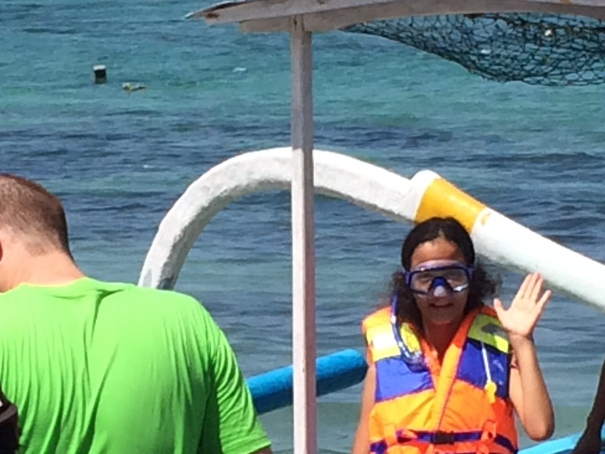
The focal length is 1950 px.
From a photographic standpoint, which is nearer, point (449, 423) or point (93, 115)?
point (449, 423)

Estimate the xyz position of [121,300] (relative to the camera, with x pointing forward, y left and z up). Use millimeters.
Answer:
(3796, 352, -142)

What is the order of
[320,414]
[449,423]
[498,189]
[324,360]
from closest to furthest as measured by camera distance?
[449,423] → [324,360] → [320,414] → [498,189]

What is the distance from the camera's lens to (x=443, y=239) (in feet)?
15.0

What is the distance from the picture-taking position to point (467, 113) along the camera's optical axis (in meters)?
29.9

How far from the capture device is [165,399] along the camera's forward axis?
3772 mm

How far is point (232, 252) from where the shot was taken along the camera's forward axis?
597 inches

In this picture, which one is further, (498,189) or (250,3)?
(498,189)

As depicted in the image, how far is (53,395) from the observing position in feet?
12.1

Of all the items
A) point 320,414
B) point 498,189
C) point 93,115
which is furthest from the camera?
point 93,115

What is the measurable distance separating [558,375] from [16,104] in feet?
85.1

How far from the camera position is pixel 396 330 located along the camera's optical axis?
468 centimetres

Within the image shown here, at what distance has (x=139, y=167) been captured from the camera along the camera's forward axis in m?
23.4

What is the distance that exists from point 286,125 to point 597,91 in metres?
5.24

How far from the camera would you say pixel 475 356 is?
15.0 ft

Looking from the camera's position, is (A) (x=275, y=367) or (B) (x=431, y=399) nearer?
(B) (x=431, y=399)

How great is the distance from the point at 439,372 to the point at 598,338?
6.91 meters

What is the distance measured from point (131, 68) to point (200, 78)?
4.46 metres

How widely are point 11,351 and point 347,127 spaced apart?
2537 cm

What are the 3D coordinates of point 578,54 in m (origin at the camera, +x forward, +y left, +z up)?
(5.08, -0.72, 0.45)

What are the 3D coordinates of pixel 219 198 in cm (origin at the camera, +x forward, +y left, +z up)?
(687, 29, 10)

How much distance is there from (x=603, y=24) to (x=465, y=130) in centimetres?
2240

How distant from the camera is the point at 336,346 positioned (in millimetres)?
11463
